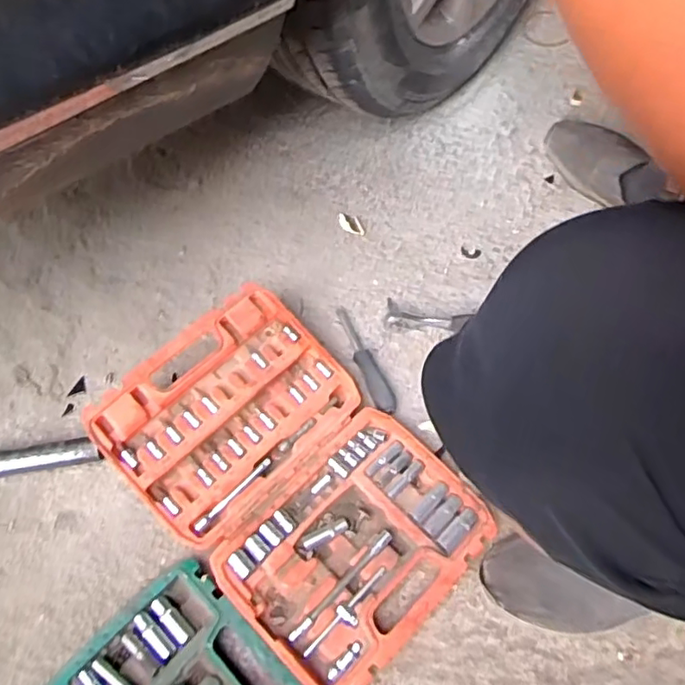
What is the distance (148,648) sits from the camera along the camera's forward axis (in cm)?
59.3

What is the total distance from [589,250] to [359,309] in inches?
21.43

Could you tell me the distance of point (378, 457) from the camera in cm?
67.3

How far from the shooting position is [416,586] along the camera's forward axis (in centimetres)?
65.0

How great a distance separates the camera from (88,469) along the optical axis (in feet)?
2.292

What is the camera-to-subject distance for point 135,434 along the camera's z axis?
0.648 meters

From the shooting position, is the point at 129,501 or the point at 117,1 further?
the point at 129,501

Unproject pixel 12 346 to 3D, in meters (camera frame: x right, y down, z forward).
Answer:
(-0.410, 0.005, 0.756)

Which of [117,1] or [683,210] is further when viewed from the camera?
[117,1]

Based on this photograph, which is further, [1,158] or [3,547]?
[3,547]

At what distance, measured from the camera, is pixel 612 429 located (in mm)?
221

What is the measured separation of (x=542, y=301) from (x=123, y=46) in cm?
34.2

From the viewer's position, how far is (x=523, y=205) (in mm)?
850

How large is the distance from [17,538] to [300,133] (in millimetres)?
656

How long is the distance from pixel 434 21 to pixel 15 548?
816mm

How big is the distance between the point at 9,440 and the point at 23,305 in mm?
175

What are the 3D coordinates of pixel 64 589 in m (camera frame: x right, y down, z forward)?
(-0.294, 0.262, 0.647)

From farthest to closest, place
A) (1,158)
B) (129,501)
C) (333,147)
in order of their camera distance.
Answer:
1. (333,147)
2. (129,501)
3. (1,158)

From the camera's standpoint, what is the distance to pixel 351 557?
2.089 feet

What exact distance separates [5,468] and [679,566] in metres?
0.670

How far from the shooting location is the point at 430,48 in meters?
0.798

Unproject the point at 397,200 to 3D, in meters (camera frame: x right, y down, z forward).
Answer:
(0.079, -0.201, 0.853)

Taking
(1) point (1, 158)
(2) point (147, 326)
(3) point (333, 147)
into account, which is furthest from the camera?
(3) point (333, 147)
